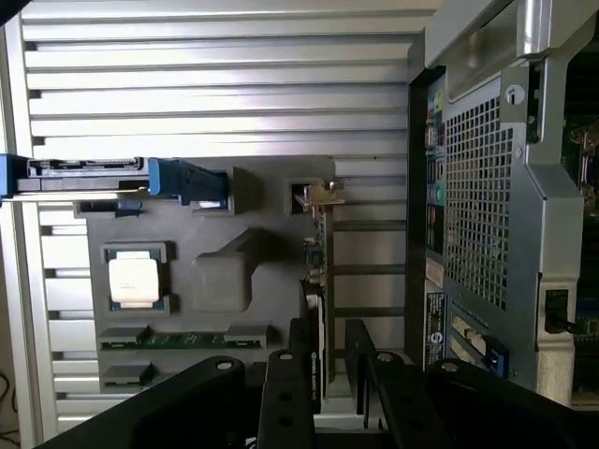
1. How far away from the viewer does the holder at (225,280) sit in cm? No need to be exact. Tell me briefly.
18 centimeters.
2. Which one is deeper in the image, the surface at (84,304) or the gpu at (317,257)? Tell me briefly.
It would be the surface at (84,304).
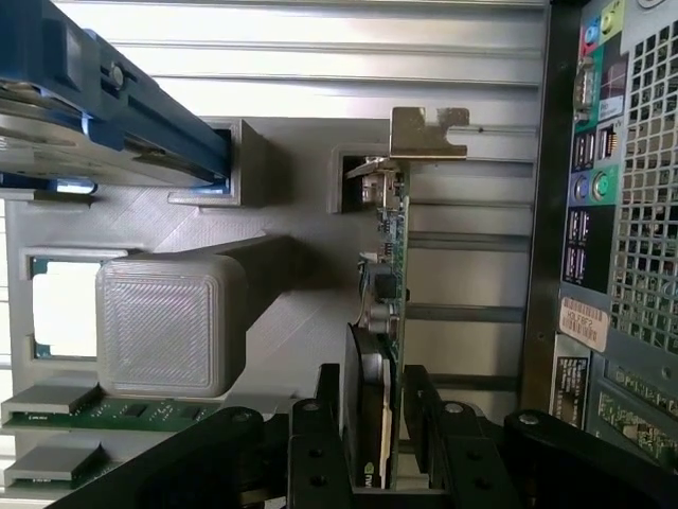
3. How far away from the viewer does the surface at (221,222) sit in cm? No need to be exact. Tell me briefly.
22 centimeters.
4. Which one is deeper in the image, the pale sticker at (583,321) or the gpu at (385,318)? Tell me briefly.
It would be the pale sticker.
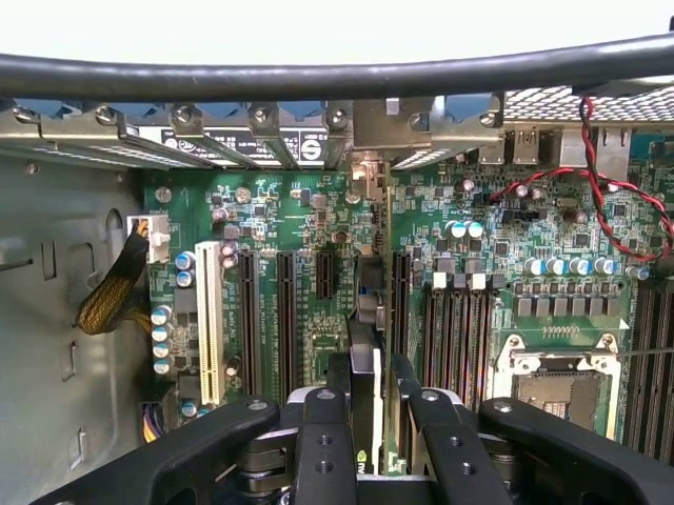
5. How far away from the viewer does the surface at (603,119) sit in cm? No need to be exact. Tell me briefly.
18 centimeters.
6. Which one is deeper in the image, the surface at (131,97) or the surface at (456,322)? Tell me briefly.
It would be the surface at (456,322).
